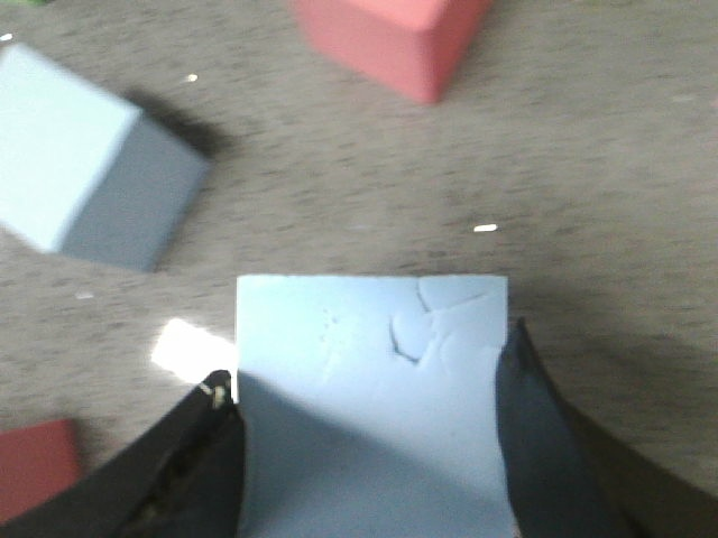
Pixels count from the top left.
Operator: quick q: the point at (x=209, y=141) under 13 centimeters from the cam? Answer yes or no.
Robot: no
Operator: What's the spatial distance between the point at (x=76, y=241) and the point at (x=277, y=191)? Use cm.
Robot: 8.4 centimeters
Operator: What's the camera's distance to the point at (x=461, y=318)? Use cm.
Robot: 11.6 centimeters
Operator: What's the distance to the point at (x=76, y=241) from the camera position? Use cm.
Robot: 19.5 centimeters
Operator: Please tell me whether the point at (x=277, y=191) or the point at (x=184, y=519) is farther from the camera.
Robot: the point at (x=277, y=191)
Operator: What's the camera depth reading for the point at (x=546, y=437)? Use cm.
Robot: 8.7 centimeters
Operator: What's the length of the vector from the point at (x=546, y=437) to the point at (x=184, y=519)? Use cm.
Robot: 5.7 centimeters
